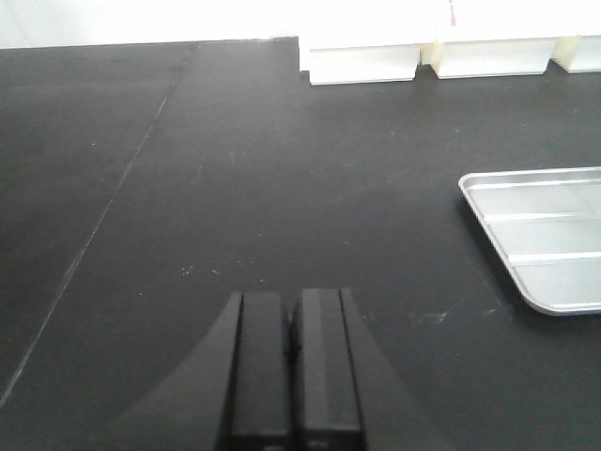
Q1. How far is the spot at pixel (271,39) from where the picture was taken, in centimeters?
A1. Around 73.0 cm.

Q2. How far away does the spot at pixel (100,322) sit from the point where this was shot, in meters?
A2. I'd estimate 0.289 m.

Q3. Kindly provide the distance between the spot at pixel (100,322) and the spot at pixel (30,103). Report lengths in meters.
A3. 0.393 m

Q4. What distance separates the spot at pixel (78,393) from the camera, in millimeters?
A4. 251 mm from the camera.

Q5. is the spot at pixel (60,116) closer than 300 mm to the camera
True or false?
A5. False

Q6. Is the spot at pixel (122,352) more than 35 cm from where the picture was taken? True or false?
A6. False

